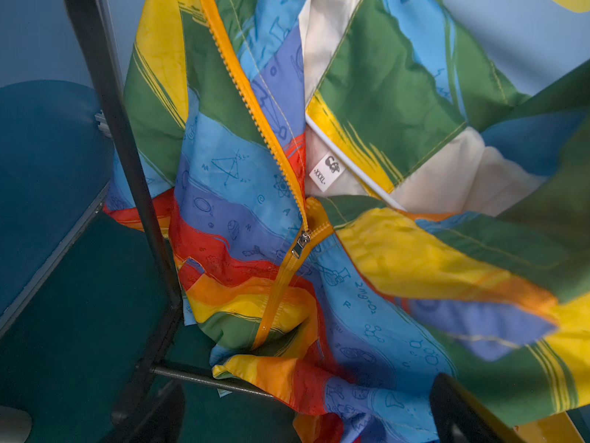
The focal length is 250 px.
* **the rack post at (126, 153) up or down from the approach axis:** up
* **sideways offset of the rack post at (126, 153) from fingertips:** left by 14 centimeters
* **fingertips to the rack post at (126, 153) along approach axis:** 14 centimeters
